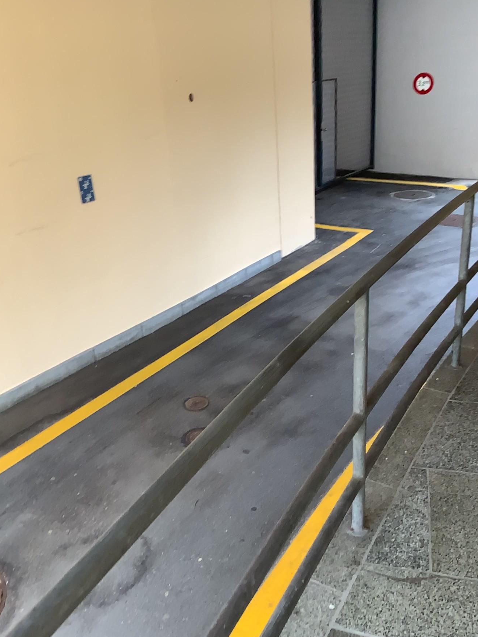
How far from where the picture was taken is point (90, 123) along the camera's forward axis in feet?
16.0

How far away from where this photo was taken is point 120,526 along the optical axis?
0.81 metres

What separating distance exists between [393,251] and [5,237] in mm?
3449

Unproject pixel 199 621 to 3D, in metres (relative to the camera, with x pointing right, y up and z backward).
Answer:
(-0.19, -1.46, -2.82)

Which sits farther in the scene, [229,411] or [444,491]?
[444,491]

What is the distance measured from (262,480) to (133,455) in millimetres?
976

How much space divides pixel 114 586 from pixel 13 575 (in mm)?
593

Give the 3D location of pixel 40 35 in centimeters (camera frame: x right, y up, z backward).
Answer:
(-150, 215, -437)

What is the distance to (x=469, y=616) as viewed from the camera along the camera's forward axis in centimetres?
172

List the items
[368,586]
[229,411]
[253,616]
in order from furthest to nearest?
[368,586] → [253,616] → [229,411]

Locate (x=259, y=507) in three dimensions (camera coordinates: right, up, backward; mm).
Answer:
(121, -1131, -3495)

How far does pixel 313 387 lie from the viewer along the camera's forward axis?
4642 millimetres

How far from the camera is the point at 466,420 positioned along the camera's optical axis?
8.55ft

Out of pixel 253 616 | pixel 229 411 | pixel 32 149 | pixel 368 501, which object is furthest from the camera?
pixel 32 149

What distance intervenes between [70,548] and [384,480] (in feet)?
6.44

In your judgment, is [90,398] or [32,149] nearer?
[32,149]

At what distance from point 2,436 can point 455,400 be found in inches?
130

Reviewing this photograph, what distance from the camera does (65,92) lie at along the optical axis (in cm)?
464

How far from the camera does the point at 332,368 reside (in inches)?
194

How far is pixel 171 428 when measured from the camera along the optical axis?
4371 mm

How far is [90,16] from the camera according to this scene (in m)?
4.65

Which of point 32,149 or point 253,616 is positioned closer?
point 253,616

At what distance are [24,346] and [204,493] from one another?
214cm
